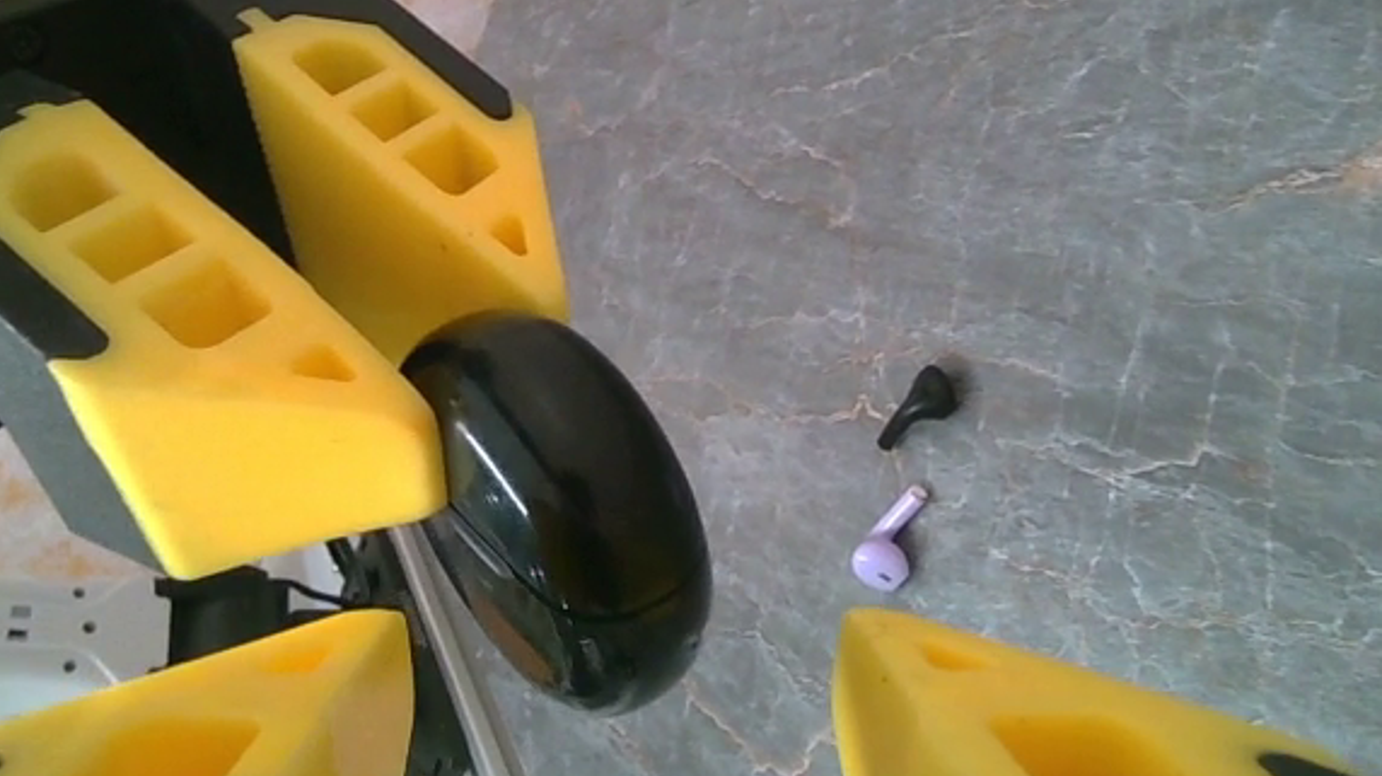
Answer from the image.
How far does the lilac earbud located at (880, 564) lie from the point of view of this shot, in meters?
0.280 meters
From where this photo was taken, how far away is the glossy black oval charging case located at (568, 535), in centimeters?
9.3 centimeters
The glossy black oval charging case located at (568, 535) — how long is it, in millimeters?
45 millimeters
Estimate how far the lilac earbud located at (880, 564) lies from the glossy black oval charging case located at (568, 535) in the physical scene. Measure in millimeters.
212 millimeters
